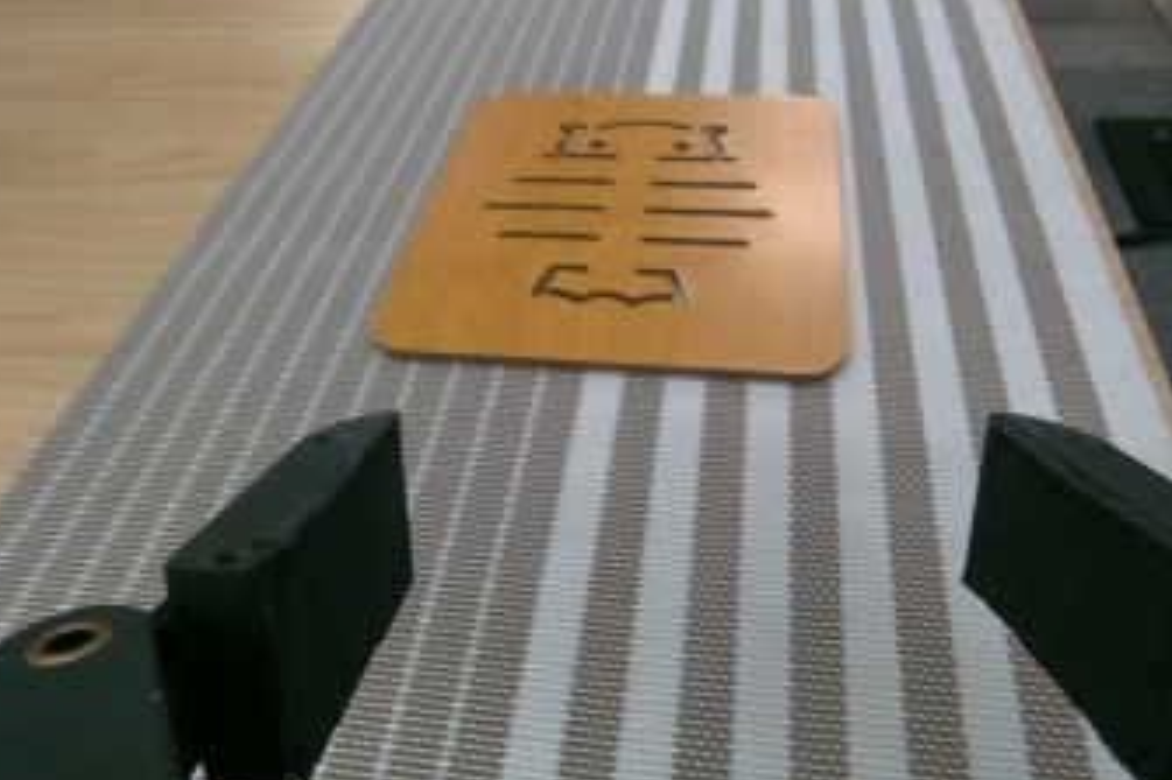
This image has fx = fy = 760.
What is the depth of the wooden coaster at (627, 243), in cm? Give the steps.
Actual size ≈ 13.8 cm
Edge pixels: (416, 229), (839, 238)
Size in the image = √((839 − 416)² + (238 − 229)²) = 423 px
Depth = focal length × actual size ÷ size in the image = 760 × 13.8 ÷ 423 = 24.8 cm
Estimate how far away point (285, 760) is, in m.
0.07
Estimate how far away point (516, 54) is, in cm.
33.4
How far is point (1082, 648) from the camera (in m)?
0.07
